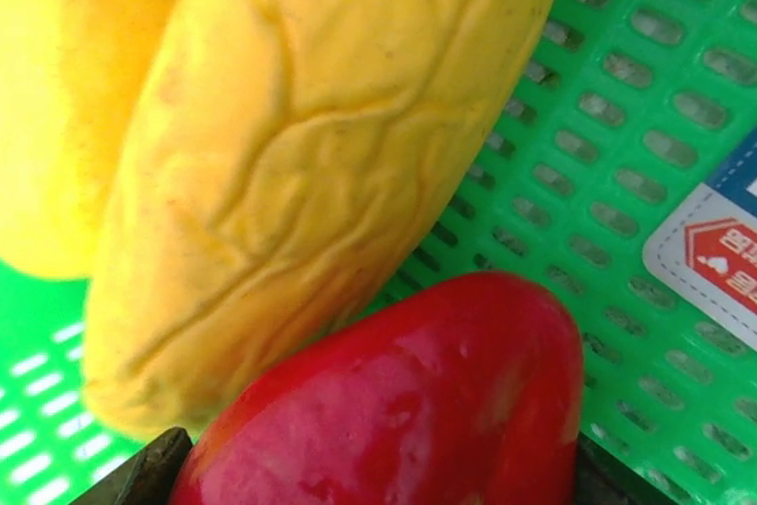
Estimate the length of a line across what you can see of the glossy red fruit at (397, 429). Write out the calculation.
Actual size ≈ 5.3 cm
Edges: (210, 429), (577, 429)
Size in pixels = 577 − 210 = 367 px
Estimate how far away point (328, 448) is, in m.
0.065
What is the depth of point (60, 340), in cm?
13.8
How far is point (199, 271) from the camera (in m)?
0.074
